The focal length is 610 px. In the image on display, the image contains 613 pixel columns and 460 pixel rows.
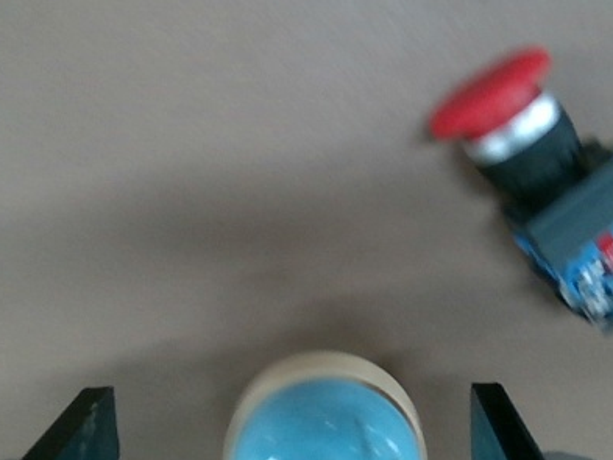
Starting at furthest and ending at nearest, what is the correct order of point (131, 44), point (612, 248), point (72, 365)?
point (72, 365), point (131, 44), point (612, 248)

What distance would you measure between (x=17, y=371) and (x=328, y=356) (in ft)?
0.339

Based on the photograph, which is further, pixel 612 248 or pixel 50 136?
pixel 50 136

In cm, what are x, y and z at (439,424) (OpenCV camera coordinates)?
(4.5, 6.5, 20.6)

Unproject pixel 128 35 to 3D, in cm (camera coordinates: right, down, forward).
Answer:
(-5.5, -6.1, 18.5)

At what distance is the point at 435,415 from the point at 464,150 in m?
0.089

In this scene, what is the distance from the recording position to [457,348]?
0.658 ft

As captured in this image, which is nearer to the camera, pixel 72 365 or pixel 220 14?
pixel 220 14

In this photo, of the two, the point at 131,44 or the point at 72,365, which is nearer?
the point at 131,44

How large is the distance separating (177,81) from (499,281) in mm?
121

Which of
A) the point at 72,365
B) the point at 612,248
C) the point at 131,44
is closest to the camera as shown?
the point at 612,248

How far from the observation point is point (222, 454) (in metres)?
0.212

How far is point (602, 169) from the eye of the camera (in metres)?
0.159

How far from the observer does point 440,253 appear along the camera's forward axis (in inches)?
7.65

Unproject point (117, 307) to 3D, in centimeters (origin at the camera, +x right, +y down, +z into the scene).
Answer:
(-6.2, 2.5, 20.3)

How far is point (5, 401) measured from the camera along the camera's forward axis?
0.211 metres

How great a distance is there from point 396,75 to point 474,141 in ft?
0.121

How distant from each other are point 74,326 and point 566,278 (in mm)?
155

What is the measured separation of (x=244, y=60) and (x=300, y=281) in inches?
2.86

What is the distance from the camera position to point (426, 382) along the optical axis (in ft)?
0.668

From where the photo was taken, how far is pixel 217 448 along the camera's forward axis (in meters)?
0.212

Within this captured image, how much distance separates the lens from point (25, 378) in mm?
209

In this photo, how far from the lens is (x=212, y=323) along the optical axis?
203 millimetres
